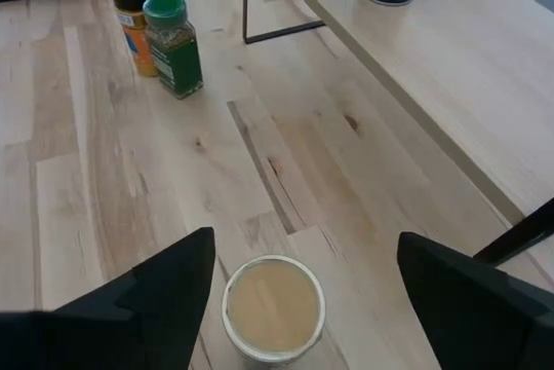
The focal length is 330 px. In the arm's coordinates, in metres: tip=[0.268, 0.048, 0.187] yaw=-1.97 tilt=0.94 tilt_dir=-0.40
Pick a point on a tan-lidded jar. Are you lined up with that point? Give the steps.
Tan-lidded jar: at (272, 305)
Going straight down, the gripper lands at: (296, 311)
Offset right in the image: about -0.013 m
Offset up in the image: about 0.003 m
Image right, in the arm's axes = (cos(yaw), sin(yaw)) = (cos(-1.97), sin(-1.97)) = (-0.389, -0.921)
Image up, in the arm's axes = (-sin(yaw), cos(yaw)) = (0.921, -0.389)
Move = offset right * image right + offset up * image up = -0.013 * (-0.389, -0.921) + 0.003 * (0.921, -0.389) = (0.008, 0.011) m
Goal = tip + move = (0.268, 0.048) + (0.008, 0.011) = (0.276, 0.059) m
Length of the move = sqrt(0.008^2 + 0.011^2) = 0.014 m
Lined up (within 0.02 m)? 0.014 < 0.02, so yes
